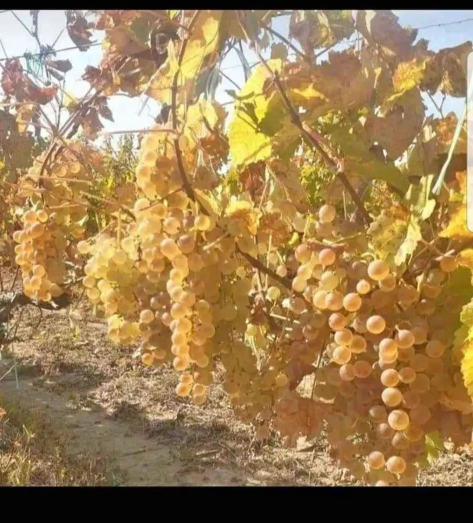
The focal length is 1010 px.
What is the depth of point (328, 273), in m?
0.920
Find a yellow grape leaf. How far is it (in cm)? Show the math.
Location: (256, 118)
Edges: (245, 164), (268, 60)
Size in the image = sqrt((268 - 245)^2 + (164 - 60)^2) = 107 px
Physical size ≈ 10.5 cm
Distance = focal length * physical size / size in the image = 1010 * 10.5 / 107 = 99.1 cm
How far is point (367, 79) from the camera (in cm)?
97.9
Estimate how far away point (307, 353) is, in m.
0.989
